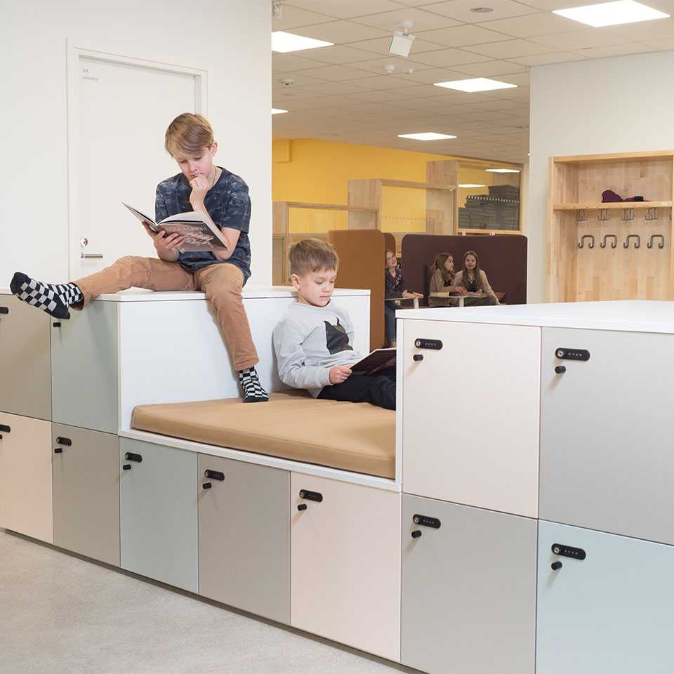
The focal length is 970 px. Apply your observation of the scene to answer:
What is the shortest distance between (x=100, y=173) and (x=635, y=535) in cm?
353

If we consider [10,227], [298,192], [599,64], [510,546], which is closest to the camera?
[510,546]

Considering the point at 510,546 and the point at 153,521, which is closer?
the point at 510,546

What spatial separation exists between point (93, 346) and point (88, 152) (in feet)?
5.82

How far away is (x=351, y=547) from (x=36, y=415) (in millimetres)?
1569

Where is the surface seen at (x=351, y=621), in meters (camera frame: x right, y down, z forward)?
(0.04, 0.75, 2.56)

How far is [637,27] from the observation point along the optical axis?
273 inches

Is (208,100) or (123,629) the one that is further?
(208,100)

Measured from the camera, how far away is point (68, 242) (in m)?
4.67

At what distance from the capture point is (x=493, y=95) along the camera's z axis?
986 cm

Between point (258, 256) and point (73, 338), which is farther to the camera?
point (258, 256)

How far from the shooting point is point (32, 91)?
14.8ft

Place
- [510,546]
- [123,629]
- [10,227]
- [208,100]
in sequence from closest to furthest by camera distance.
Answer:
[510,546]
[123,629]
[10,227]
[208,100]

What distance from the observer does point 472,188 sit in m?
14.2

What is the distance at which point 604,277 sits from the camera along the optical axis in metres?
8.11

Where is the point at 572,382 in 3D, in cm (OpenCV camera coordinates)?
(51, 10, 212)

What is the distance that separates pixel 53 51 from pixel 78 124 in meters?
0.35

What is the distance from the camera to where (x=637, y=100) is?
788 cm

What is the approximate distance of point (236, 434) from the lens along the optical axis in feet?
9.41

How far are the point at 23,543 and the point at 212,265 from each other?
1.27 meters

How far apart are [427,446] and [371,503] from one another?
245 mm

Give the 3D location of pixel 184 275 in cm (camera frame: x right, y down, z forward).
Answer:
(-57, -23, 364)

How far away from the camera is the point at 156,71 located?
5043 millimetres
